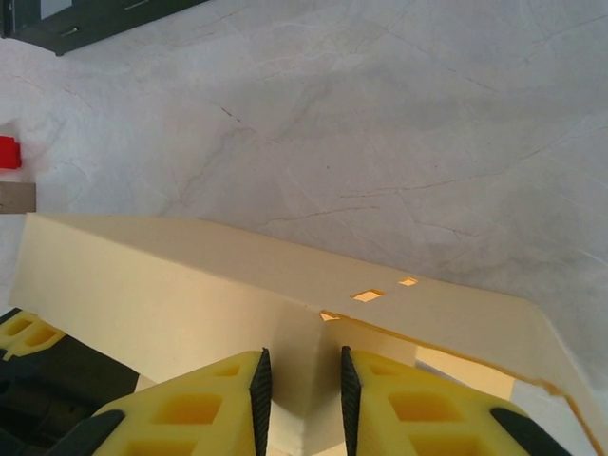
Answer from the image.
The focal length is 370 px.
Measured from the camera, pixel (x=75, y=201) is 32.4 cm away.
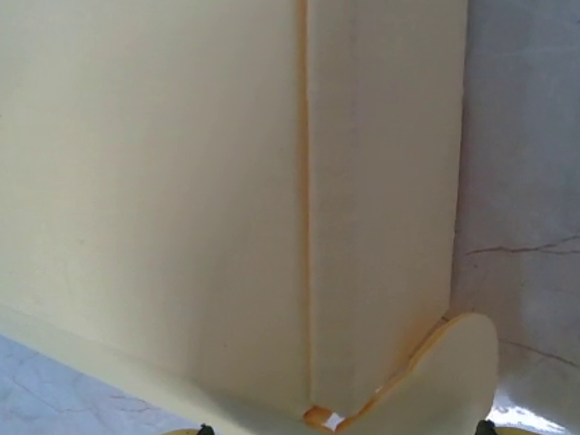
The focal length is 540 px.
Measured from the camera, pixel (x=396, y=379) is 8.9 cm away.
